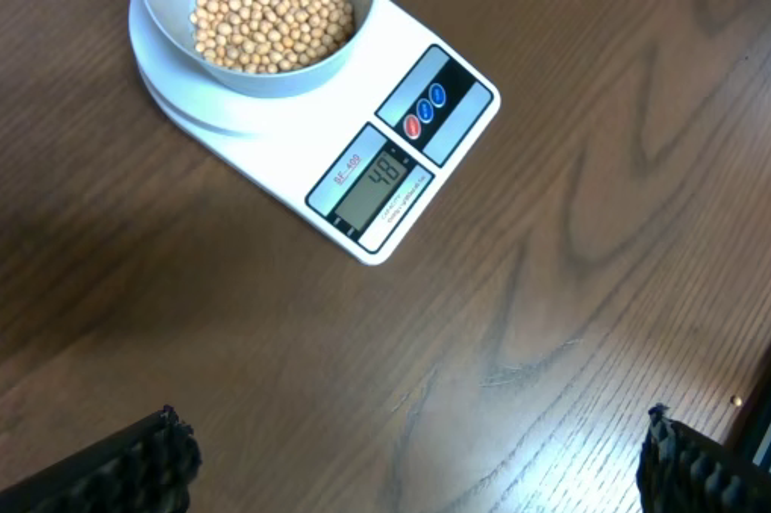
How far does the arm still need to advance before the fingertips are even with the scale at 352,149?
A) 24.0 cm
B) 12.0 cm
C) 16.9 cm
A
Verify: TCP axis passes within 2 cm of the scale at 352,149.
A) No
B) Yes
A
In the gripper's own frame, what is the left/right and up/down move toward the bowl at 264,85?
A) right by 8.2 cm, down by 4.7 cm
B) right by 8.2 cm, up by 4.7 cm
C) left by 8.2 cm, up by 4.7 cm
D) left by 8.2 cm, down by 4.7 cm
C
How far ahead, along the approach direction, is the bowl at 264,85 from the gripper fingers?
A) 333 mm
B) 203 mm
B
